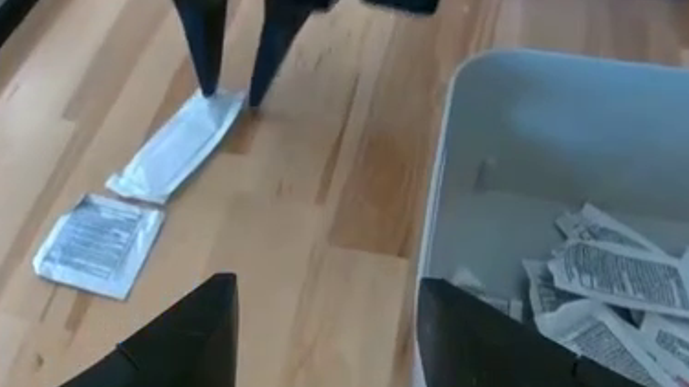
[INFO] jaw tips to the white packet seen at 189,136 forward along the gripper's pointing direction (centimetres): 21.8
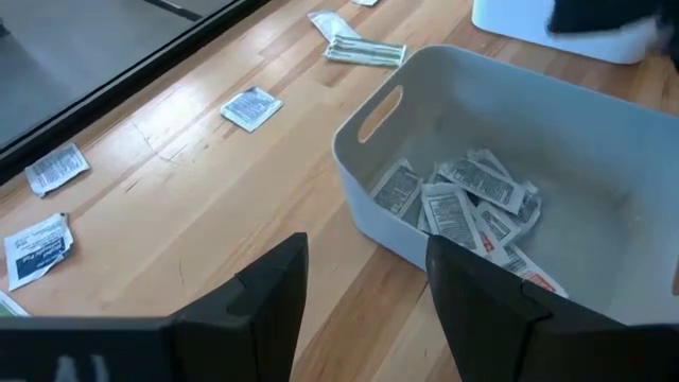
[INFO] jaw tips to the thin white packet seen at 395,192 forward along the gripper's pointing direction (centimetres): 16.2
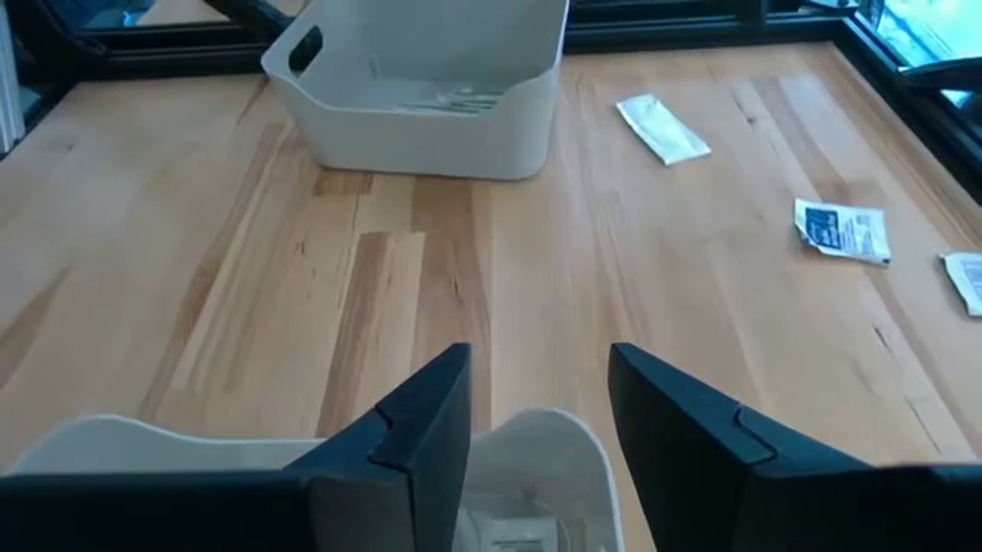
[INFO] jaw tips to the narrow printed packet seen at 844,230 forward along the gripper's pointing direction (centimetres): 21.0
